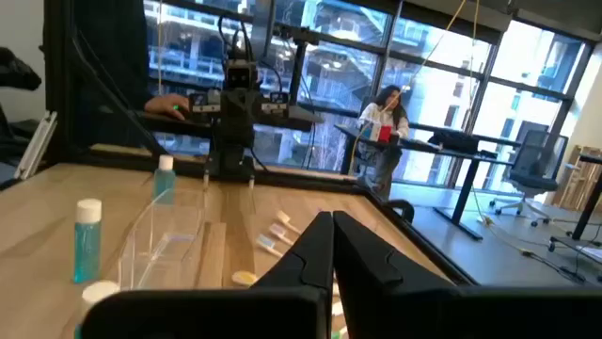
- Would a leftward swipe starting at the toothbrush at pixel (277,231), as seen by the camera, head toward the white-capped blue bottle at pixel (88,215)?
[A] no [B] yes
- B
- If a gripper meant to grasp the leftmost of the white-capped blue bottle at pixel (88,215) or the toothbrush at pixel (277,231) in the image slipped onto the other one, which did it end up grasping?
[A] the white-capped blue bottle [B] the toothbrush
- B
